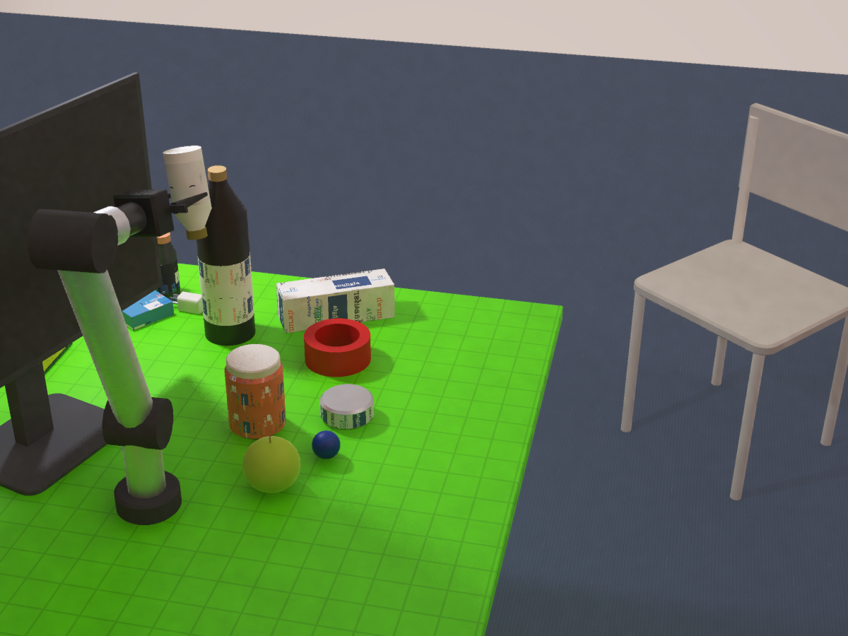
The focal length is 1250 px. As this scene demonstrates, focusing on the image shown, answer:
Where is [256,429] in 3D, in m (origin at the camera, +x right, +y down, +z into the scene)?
(-0.256, 0.170, 1.897)

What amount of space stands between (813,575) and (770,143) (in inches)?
43.07

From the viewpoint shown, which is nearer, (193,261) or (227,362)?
(227,362)

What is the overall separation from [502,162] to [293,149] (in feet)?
2.853

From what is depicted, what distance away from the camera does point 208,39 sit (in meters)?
6.446

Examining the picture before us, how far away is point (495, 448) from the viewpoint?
1898mm

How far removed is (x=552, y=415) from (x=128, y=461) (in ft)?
6.366

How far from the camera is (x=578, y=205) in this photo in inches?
185.19

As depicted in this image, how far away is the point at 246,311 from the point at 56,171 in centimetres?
47.3

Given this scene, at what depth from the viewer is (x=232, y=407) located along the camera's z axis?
1.892m

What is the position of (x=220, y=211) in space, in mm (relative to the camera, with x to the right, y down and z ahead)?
(-332, -174, 2038)

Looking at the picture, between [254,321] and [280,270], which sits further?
[280,270]

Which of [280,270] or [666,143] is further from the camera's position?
[666,143]

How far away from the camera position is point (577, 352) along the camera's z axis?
3.776 metres

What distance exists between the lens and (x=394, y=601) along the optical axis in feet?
5.269

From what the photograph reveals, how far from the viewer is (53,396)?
1994mm

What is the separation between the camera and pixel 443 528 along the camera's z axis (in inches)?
68.23
